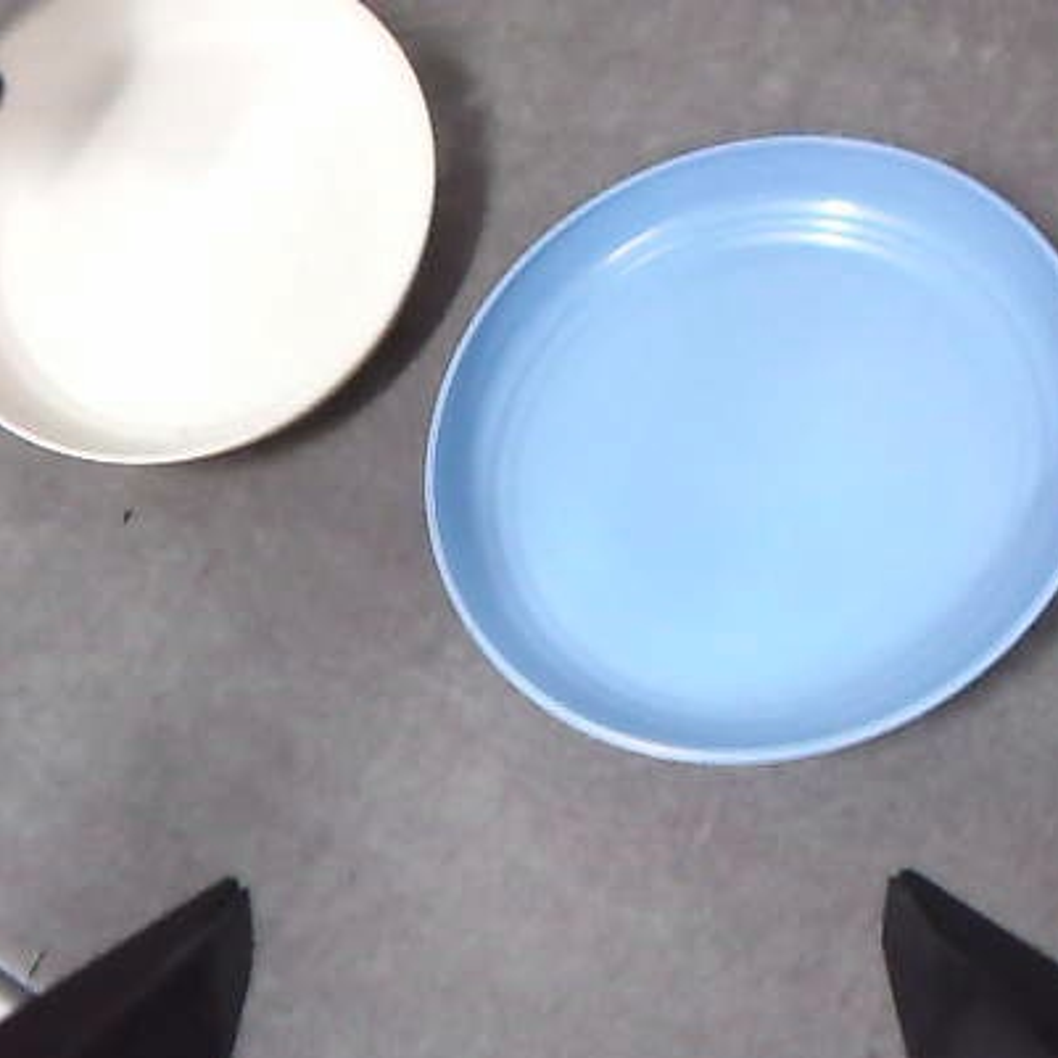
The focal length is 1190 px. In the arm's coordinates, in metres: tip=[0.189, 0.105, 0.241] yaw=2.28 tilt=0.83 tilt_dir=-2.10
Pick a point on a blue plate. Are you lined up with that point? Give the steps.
Blue plate: pixel (771, 434)
Where the gripper would land if lowered straight down: (843, 1053)
Offset right in the picture ≈ -0.005 m
Offset up in the picture ≈ 0.183 m
Picture right, in the arm's axes = (cos(yaw), sin(yaw)) = (cos(2.28), sin(2.28)) = (-0.651, 0.759)
Picture up, in the arm's axes = (-sin(yaw), cos(yaw)) = (-0.759, -0.651)
Move = offset right × picture right + offset up × picture up = -0.005 × (-0.651, 0.759) + 0.183 × (-0.759, -0.651) = (-0.136, -0.123) m
Goal = tip + move = (0.189, 0.105) + (-0.136, -0.123) = (0.053, -0.018) m
Length of the move = √((-0.136)² + (-0.123)²) = 0.183 m
Lined up (within 0.02 m)? 0.183 ≥ 0.02, so no
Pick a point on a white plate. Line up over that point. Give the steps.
White plate: pixel (162, 249)
Where the gripper would land if lowered straight down: (843, 1053)
Offset right in the picture ≈ -0.237 m
Offset up in the picture ≈ 0.301 m
Picture right, in the arm's axes = (cos(yaw), sin(yaw)) = (cos(2.28), sin(2.28)) = (-0.651, 0.759)
Picture up, in the arm's axes = (-sin(yaw), cos(yaw)) = (-0.759, -0.651)
Move = offset right × picture right + offset up × picture up = -0.237 × (-0.651, 0.759) + 0.301 × (-0.759, -0.651) = (-0.074, -0.376) m
Goal = tip + move = (0.189, 0.105) + (-0.074, -0.376) = (0.115, -0.271) m
Length of the move = √((-0.074)² + (-0.376)²) = 0.383 m
Lined up before moving (within 0.02 m)? 0.383 ≥ 0.02, so no
